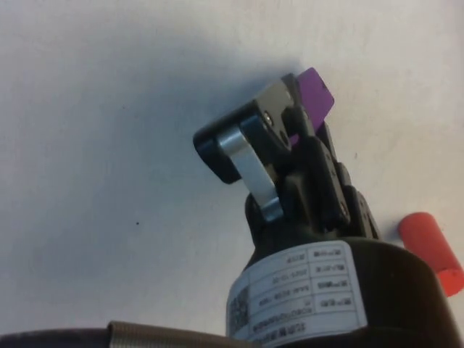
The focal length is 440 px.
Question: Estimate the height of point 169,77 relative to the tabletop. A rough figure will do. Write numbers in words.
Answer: zero centimetres

